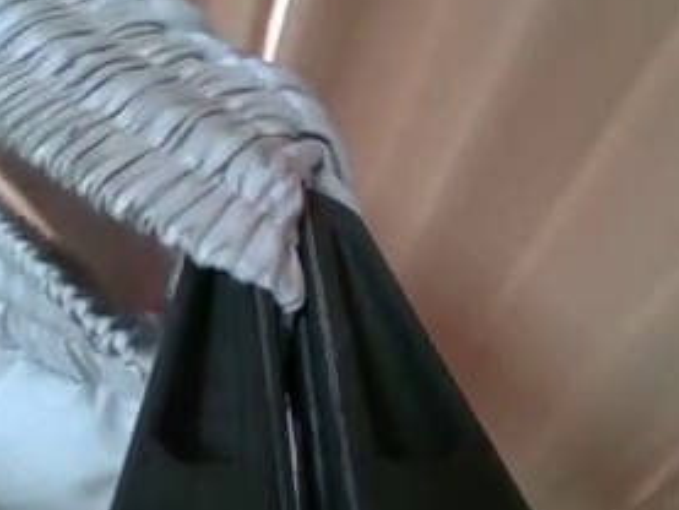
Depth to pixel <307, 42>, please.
Depth: 62.1 centimetres.
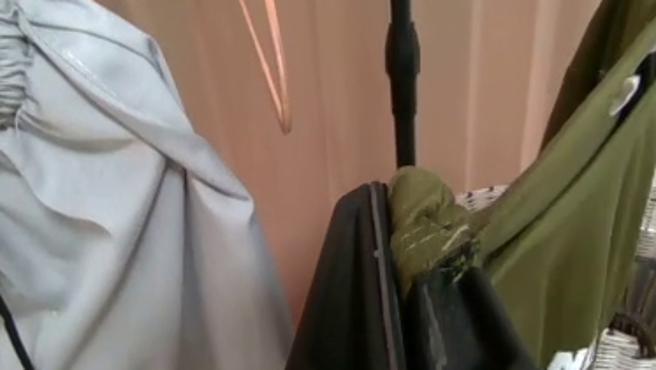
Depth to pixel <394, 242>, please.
Depth: 11.0 centimetres.
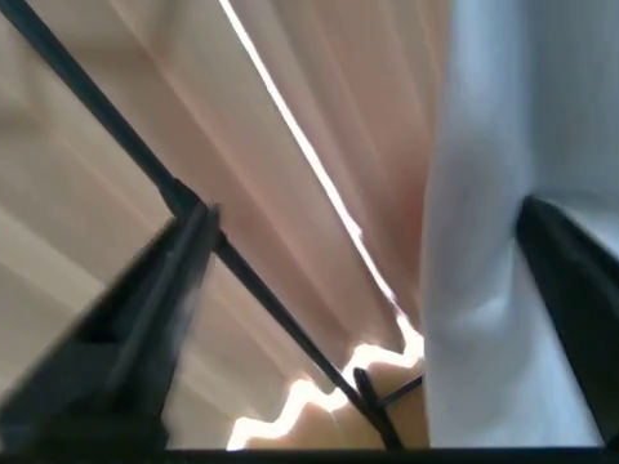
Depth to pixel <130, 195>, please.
Depth: 56.7 centimetres.
